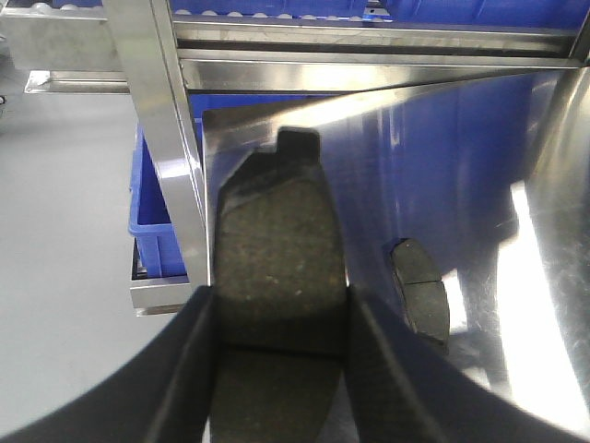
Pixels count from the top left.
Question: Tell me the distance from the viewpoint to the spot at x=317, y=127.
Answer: 555 mm.

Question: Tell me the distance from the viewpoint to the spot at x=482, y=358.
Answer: 344 mm.

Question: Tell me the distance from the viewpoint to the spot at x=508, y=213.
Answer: 445 mm.

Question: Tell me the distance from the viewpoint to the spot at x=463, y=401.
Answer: 68 mm.

